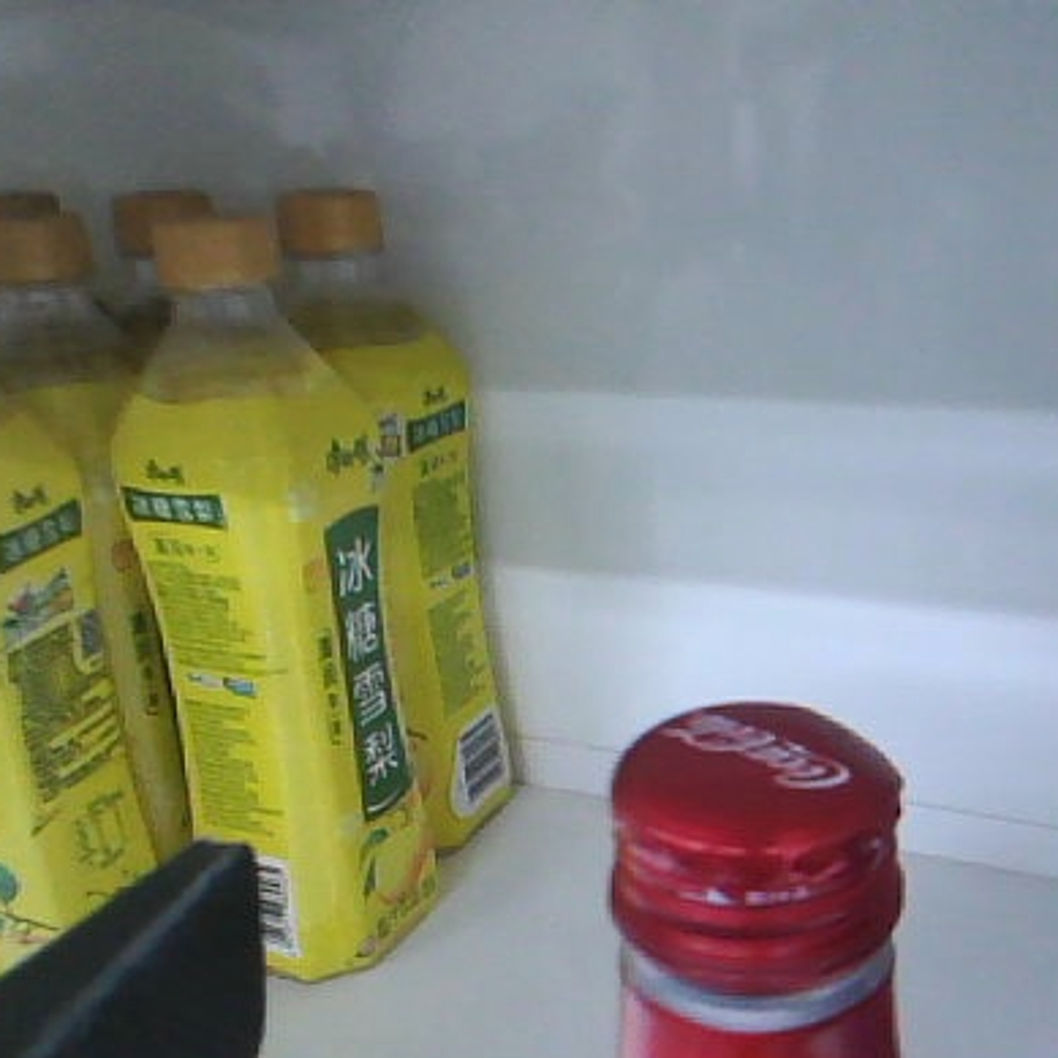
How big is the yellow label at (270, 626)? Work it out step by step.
Physical size ≈ 16.5 cm
Opposite edges: (236, 399), (323, 975)
Size in the image = √((323 − 236)² + (975 − 399)²) = 583 px
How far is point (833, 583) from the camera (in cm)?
41.6
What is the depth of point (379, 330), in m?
0.399
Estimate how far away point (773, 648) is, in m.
0.434
